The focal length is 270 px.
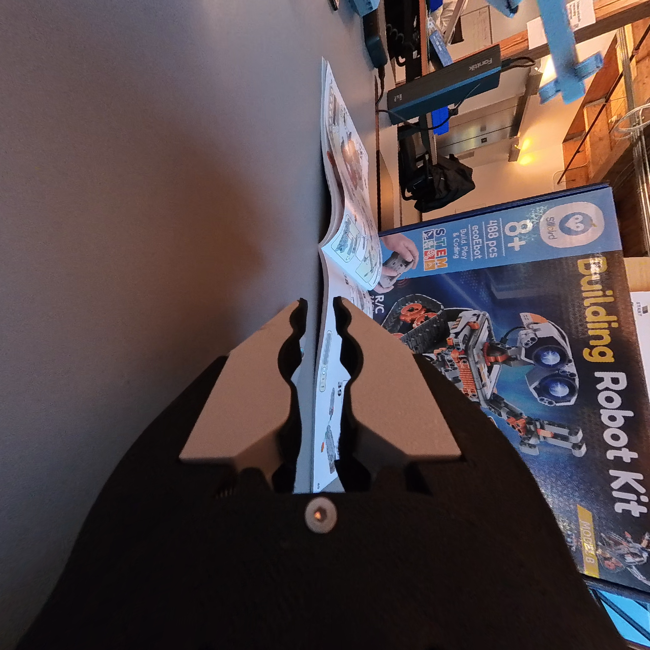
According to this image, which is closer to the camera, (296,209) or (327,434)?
(296,209)

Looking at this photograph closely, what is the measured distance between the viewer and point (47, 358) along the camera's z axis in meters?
0.07

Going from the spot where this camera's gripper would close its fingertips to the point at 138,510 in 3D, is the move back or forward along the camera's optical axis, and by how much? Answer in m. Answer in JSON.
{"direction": "back", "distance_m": 0.099}

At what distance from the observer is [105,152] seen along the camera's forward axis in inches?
3.43

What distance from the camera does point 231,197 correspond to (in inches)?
5.37

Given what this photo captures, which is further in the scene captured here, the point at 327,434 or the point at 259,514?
the point at 327,434

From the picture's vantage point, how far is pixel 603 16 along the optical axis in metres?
2.19

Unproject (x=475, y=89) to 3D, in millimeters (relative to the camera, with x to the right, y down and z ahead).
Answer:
(258, -404, 468)

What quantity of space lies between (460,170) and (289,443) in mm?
3331

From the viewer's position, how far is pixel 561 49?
137 mm

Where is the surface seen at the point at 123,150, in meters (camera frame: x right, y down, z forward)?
(-0.068, -0.059, 0.092)

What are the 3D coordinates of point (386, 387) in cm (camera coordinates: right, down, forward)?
(1.9, 1.9, 8.2)

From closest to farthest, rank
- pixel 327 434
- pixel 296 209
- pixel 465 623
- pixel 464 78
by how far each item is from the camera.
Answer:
pixel 465 623, pixel 296 209, pixel 327 434, pixel 464 78

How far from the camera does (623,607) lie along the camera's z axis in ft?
9.54

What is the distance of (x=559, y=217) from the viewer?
25.0 cm

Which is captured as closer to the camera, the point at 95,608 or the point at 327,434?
the point at 95,608

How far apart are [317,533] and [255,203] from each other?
15.2 centimetres

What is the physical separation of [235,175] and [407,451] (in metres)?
0.15

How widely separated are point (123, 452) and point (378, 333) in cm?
9.5

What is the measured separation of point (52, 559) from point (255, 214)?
15.1cm

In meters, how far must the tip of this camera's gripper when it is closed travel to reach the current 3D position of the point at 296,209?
0.08

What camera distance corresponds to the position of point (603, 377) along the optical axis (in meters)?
0.22

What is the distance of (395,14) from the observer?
1.87 meters

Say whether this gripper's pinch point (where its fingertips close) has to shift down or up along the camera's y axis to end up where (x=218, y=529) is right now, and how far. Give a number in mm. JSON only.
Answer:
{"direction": "down", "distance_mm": 49}

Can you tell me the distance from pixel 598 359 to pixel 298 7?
366mm

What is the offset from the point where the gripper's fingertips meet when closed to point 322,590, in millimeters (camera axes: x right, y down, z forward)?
(1, 54, -112)

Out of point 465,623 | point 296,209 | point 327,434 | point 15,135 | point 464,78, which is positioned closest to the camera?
point 465,623
